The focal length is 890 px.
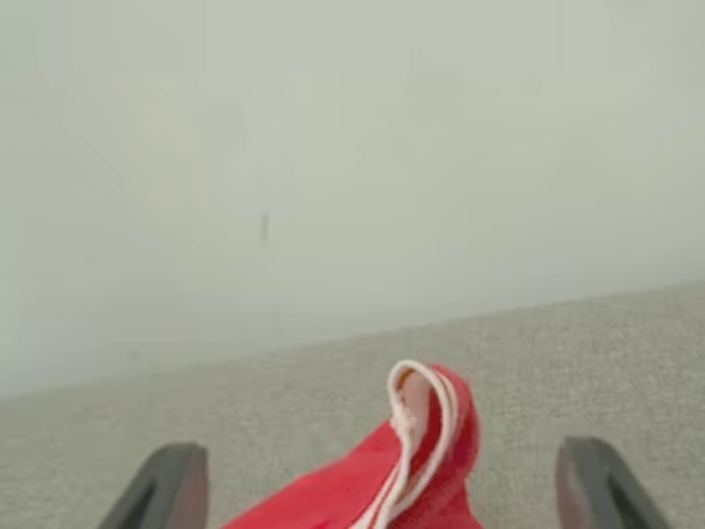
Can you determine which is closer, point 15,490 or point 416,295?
point 15,490

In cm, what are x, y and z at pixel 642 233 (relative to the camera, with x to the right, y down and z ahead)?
(16.2, -1.8, 49.2)

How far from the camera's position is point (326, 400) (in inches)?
12.76

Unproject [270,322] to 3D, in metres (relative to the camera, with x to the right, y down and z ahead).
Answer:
(-0.051, 0.037, 0.558)

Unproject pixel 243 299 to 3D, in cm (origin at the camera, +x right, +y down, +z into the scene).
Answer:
(-6.6, 2.2, 55.1)

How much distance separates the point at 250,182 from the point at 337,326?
10.4 centimetres

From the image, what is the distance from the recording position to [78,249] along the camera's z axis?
0.549m

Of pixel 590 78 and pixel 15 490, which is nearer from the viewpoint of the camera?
pixel 15 490

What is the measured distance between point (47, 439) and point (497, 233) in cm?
27.1

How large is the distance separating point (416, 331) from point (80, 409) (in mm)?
138

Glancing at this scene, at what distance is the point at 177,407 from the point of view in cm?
34.3

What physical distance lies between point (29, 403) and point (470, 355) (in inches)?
7.28

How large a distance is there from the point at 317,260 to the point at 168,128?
4.34 inches

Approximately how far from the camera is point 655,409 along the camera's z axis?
0.906 ft

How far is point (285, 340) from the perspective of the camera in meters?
0.562

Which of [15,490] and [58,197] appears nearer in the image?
[15,490]

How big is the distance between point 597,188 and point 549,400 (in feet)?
0.715

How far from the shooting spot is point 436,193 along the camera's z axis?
0.498m

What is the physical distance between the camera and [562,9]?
1.444ft

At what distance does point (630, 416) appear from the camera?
0.277m

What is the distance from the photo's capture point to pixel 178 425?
0.331m
